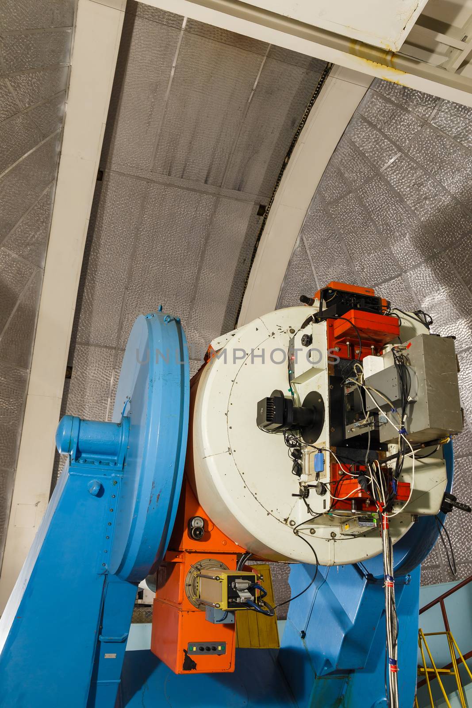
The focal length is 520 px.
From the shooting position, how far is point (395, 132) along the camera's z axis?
3.65 metres

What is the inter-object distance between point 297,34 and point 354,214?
2488 mm

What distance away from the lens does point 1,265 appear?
408 centimetres

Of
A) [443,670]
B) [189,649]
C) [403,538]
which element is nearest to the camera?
[189,649]

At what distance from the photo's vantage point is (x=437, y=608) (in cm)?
388

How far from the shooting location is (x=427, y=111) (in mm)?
3340

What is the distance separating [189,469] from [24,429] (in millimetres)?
2850

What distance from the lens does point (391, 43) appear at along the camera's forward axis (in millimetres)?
1727

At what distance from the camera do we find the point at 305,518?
69.9 inches

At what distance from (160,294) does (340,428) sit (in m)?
3.31

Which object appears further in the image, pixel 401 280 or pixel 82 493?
pixel 401 280

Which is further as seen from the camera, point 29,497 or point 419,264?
point 29,497

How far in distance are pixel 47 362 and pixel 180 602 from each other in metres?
3.06

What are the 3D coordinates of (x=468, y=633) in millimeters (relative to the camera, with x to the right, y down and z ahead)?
(1655, 1986, 3662)

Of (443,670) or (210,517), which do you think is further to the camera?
(443,670)

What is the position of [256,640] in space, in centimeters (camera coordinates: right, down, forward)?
(11, 157, 284)

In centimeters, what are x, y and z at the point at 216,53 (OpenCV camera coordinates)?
(-14, -223, 382)

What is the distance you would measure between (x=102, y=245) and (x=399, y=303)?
98.9 inches

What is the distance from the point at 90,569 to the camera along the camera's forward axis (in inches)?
78.8

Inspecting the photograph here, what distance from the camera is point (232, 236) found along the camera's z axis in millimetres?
4715

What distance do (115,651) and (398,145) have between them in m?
3.49

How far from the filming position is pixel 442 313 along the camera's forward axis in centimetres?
353

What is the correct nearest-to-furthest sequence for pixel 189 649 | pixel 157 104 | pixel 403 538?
pixel 189 649 → pixel 403 538 → pixel 157 104
